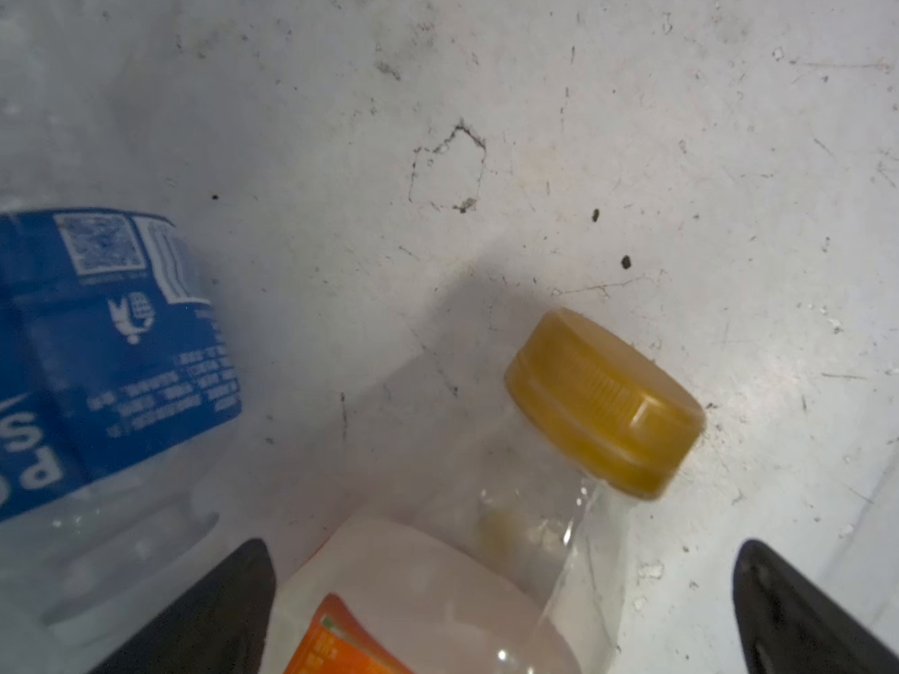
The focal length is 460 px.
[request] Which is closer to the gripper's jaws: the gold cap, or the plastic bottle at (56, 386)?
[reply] gold cap
